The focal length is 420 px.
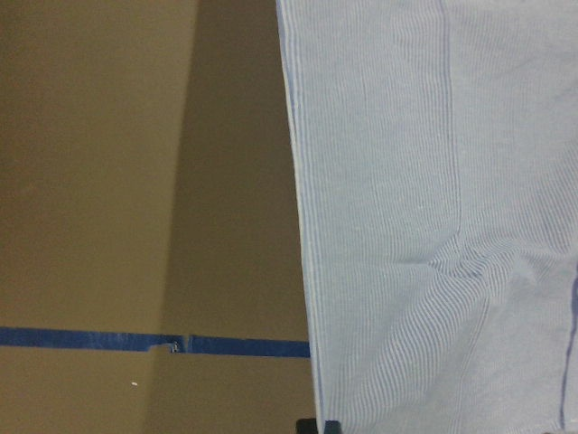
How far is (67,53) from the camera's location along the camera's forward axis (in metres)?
0.222

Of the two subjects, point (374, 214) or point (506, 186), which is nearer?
point (374, 214)

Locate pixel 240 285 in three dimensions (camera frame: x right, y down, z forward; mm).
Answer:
(-28, 38, 245)

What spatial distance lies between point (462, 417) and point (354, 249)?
0.118 meters

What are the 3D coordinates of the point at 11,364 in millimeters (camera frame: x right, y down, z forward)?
(-144, 75, 217)

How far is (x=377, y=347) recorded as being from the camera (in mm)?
213

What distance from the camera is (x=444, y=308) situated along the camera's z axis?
232 millimetres

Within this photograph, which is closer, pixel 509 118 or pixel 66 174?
pixel 66 174

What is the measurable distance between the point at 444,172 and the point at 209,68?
0.499 feet

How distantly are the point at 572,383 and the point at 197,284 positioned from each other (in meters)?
0.251

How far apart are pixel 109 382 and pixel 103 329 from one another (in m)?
0.029

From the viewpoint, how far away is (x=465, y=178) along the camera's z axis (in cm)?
26.0

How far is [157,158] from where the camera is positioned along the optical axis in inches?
9.19

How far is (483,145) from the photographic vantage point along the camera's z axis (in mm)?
268

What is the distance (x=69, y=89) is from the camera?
22.2cm

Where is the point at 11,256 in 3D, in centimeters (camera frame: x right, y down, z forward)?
(-14.4, 1.9, 21.6)

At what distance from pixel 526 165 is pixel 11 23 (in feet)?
1.022

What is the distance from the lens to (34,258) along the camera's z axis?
21.9 cm

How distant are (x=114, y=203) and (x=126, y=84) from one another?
0.215ft

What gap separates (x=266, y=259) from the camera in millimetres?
248
